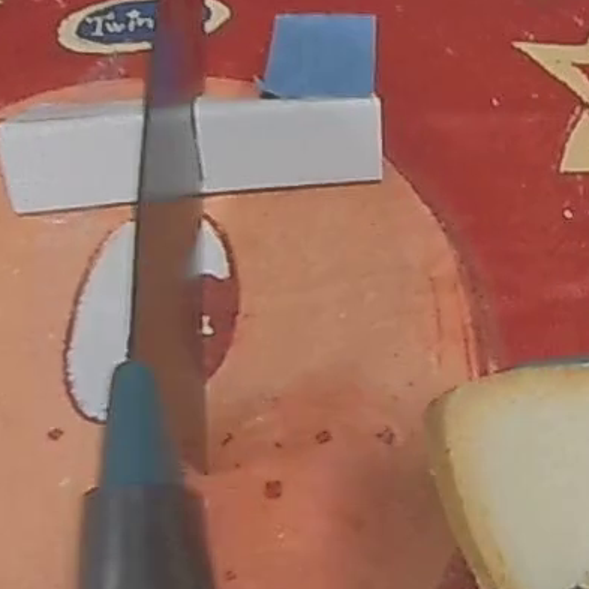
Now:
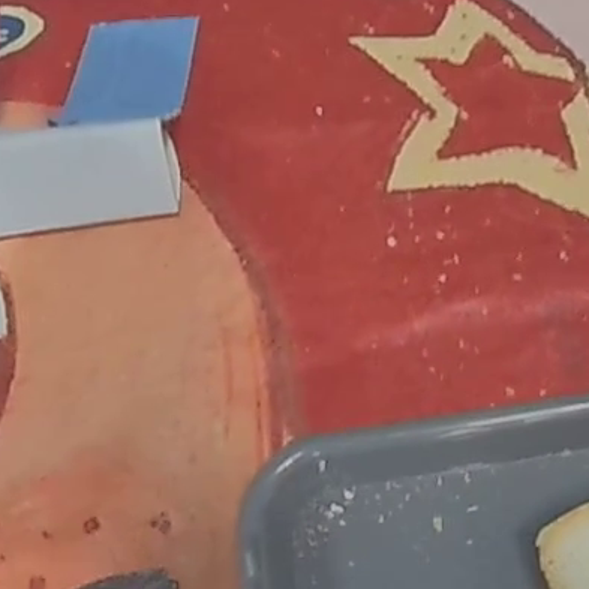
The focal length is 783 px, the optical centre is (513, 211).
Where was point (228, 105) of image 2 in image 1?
[413, 92]
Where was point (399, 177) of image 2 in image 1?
[569, 161]
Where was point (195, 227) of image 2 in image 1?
[396, 192]
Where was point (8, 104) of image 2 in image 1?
[209, 78]
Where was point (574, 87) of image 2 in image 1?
out of view
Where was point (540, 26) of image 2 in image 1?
out of view
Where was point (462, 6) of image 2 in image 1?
out of view
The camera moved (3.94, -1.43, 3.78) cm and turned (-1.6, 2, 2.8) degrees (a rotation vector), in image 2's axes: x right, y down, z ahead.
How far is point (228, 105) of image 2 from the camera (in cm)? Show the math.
Match in image 1: (413, 92)
Lens distortion: too large to triangulate
Estimated depth ≈ 22.5 cm
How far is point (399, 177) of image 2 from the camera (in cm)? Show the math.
Match in image 1: (569, 161)
Lens distortion: small
Corrected for the turn = (569, 161) rotated by (1.6, -2, -2.8) degrees = (539, 137)
Parallax in x = 539 - 399 = 140 px
Pixels from centre = 539 - 513 = 26 px
Depth = (focal length * move right - pixels from centre * move ahead) / parallax = (783 * 3.94 - 26 * 3.78) / 140 = (3085.02 - 98.28) / 140 = 2986.74 / 140 = 21.3 cm
